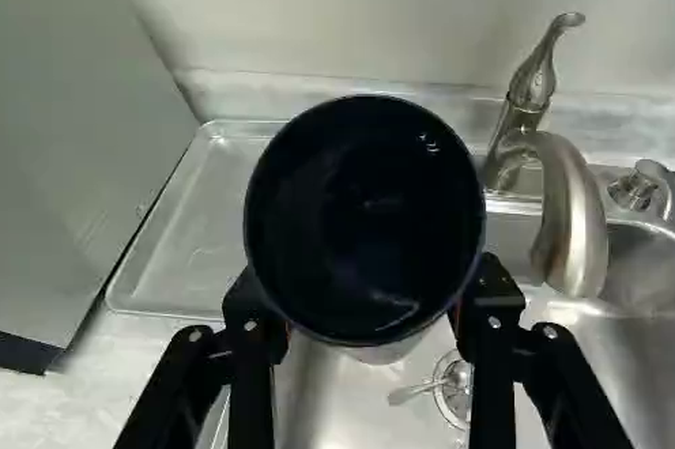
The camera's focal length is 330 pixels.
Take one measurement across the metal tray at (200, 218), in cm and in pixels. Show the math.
True size: about 31.3 cm
Edges: (159, 314), (242, 122)
Size in pixels = sqrt((242 - 159)^2 + (314 - 122)^2) = 209 px
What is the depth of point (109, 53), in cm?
36.8
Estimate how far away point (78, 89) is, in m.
0.334
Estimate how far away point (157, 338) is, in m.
0.378
